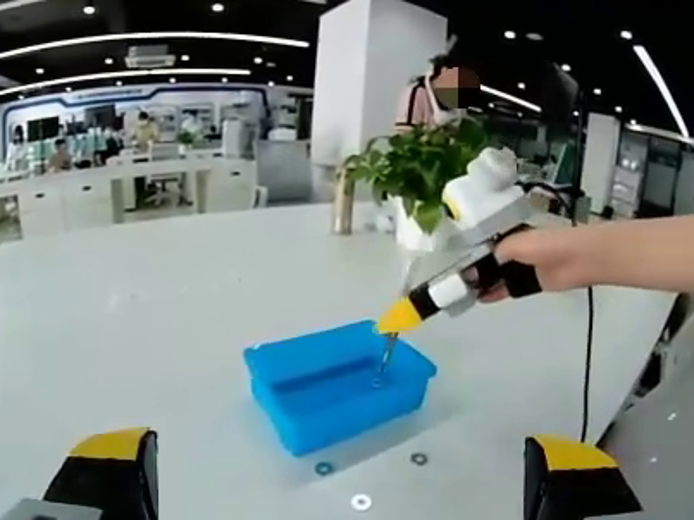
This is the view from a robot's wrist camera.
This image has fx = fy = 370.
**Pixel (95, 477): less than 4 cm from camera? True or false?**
False

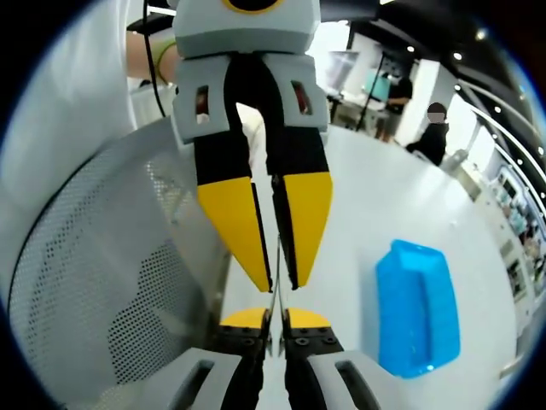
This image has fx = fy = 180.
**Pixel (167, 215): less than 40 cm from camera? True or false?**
True

